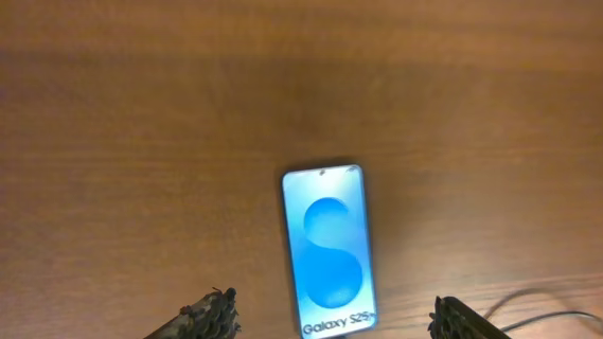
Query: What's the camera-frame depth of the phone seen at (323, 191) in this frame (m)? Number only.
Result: 0.309
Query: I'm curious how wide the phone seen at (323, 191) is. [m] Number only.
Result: 0.075
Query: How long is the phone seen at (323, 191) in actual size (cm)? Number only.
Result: 15.6
